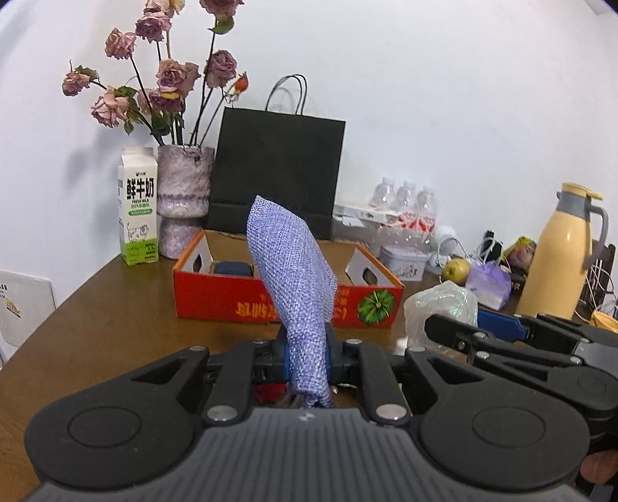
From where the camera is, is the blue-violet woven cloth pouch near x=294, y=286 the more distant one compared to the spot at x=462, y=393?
Yes
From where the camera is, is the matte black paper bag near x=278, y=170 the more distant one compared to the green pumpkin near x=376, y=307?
Yes
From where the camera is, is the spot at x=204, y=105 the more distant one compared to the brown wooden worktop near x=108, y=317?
Yes
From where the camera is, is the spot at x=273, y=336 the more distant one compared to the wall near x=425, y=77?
No
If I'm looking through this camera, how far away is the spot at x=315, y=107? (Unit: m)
About 0.633 m
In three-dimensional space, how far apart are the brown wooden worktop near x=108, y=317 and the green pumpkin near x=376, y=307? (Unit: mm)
About 391 mm
